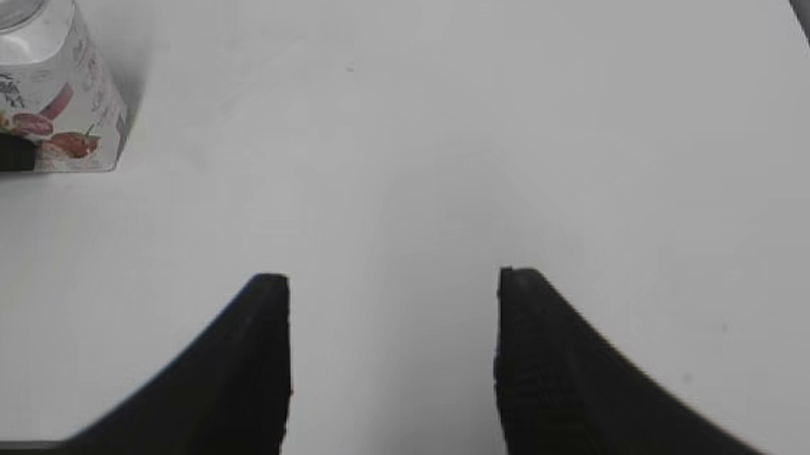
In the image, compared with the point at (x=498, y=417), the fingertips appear higher.
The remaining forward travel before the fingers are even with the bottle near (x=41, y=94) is 24.8 cm.
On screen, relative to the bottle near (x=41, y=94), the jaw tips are lower.
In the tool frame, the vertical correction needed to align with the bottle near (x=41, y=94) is 3.8 cm down.
